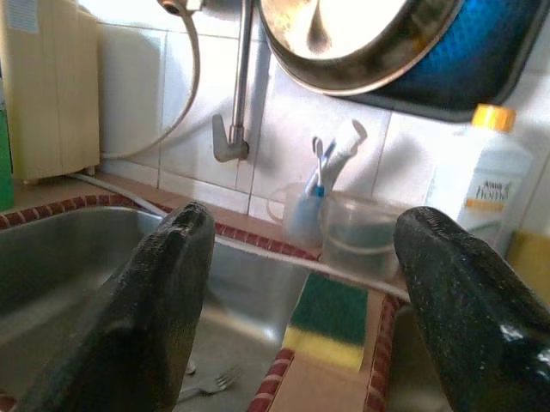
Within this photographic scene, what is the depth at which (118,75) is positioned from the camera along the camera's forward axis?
0.62 metres

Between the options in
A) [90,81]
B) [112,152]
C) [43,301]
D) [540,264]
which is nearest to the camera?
[540,264]

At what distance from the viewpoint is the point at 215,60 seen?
54.8cm

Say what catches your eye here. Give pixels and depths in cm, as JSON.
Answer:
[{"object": "sponge", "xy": [332, 318], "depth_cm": 31.2}]

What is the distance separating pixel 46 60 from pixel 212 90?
0.24 meters

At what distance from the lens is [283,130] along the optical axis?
532 millimetres

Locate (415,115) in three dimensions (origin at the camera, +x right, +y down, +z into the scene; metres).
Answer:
(0.186, -0.116, 0.462)

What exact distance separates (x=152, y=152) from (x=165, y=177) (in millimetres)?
51

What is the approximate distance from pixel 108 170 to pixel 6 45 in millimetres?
261

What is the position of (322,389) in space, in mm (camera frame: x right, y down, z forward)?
(35, 145, 265)

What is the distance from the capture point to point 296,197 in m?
0.48

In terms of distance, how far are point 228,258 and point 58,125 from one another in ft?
1.13

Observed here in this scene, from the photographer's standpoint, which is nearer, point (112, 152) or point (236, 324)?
point (236, 324)

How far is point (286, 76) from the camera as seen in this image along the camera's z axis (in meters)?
0.51

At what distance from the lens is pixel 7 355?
42.9 centimetres

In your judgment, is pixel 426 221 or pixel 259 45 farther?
pixel 259 45

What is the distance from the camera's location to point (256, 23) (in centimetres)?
50.0

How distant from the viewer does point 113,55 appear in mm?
613
